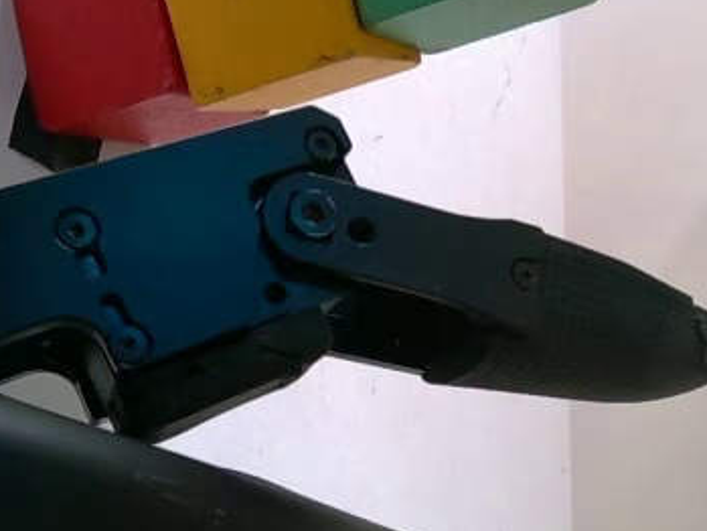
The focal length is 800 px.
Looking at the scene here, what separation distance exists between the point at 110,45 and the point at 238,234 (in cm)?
14.1

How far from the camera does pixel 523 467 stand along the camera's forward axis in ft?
1.823

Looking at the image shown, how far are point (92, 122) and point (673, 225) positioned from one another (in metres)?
0.720

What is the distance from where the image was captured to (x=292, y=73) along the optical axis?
0.636 ft

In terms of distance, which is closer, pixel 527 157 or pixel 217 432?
pixel 217 432

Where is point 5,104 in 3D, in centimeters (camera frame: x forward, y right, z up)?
(21.7, -9.2, 4.2)

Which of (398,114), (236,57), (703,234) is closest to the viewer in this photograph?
(236,57)

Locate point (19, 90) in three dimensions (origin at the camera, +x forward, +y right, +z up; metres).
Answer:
(0.222, -0.090, 0.047)

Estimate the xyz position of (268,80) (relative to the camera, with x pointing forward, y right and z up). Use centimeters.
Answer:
(19.7, -2.0, 4.4)

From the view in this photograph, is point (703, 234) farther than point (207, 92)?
Yes

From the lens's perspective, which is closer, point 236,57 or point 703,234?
point 236,57

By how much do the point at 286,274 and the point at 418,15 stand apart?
0.114 m

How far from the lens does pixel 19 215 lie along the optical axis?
8.4cm

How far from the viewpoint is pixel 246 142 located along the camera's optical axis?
9.5 centimetres

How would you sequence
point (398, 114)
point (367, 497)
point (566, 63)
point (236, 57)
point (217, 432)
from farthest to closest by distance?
point (566, 63) → point (398, 114) → point (367, 497) → point (217, 432) → point (236, 57)

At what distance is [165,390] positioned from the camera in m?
0.086

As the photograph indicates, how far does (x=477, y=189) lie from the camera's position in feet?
1.836

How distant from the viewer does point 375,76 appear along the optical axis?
0.710 feet

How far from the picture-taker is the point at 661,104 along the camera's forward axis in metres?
0.902

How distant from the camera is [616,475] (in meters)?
0.698

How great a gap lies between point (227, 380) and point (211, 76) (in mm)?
132

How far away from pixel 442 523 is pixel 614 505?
0.327 metres

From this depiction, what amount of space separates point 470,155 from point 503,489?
0.229 metres
